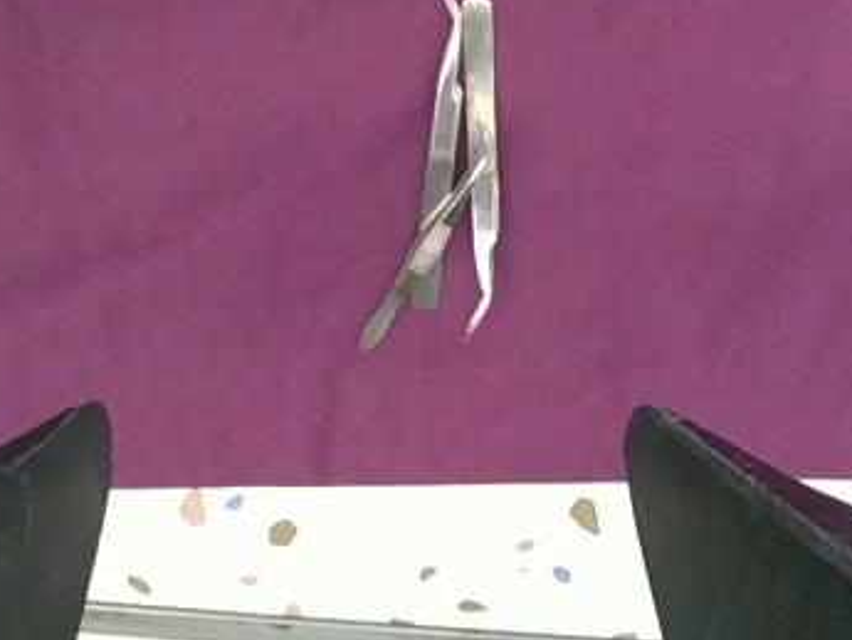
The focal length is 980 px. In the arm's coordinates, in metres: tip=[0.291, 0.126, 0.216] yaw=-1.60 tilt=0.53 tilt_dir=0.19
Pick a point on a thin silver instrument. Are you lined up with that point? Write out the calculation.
Thin silver instrument: pixel (440, 221)
Spot straight below the gripper: (446, 156)
Offset right in the image ~ -0.001 m
Offset up in the image ~ -0.022 m
Image right, in the arm's axes = (cos(yaw), sin(yaw)) = (cos(-1.60), sin(-1.60)) = (-0.029, -1.000)
Image up, in the arm's axes = (-sin(yaw), cos(yaw)) = (1.000, -0.029)
Move = offset right * image right + offset up * image up = -0.001 * (-0.029, -1.000) + (-0.022) * (1.000, -0.029) = (-0.022, 0.002) m
Target = tip + move = (0.291, 0.126) + (-0.022, 0.002) = (0.269, 0.128) m
Length of the move = sqrt((-0.022)**2 + 0.002**2) = 0.022 m
Lined up (within 0.02 m)? 0.022 >= 0.02, so no
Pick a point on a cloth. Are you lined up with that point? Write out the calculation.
Cloth: pixel (13, 23)
Spot straight below the gripper: (446, 156)
Offset right in the image ~ -0.151 m
Offset up in the image ~ 0.044 m
Image right, in the arm's axes = (cos(yaw), sin(yaw)) = (cos(-1.60), sin(-1.60)) = (-0.029, -1.000)
Image up, in the arm's axes = (-sin(yaw), cos(yaw)) = (1.000, -0.029)
Move = offset right * image right + offset up * image up = -0.151 * (-0.029, -1.000) + 0.044 * (1.000, -0.029) = (0.048, 0.150) m
Target = tip + move = (0.291, 0.126) + (0.048, 0.150) = (0.339, 0.276) m
Length of the move = sqrt(0.048**2 + 0.150**2) = 0.157 m
Lined up (within 0.02 m)? 0.157 >= 0.02, so no
